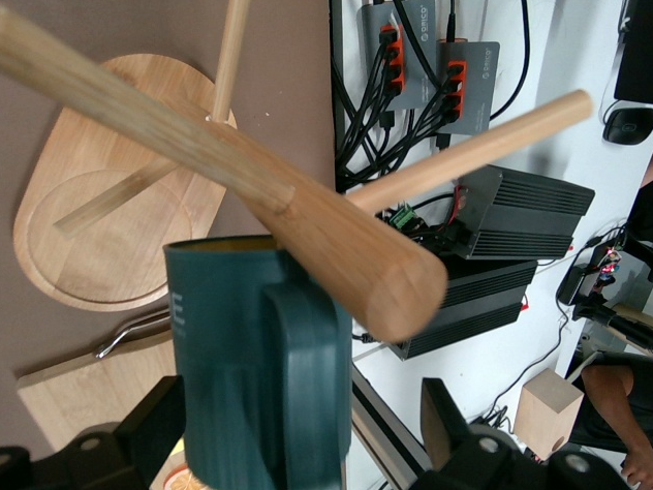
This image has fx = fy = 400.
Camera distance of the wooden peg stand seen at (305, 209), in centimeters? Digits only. 11.5
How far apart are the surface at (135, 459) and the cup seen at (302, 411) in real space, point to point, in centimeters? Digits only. 4.8
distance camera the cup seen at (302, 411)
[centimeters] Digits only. 12.3
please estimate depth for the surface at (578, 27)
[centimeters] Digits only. 52.7
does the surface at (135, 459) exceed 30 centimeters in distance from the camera No.
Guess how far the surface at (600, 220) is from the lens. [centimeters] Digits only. 78.9
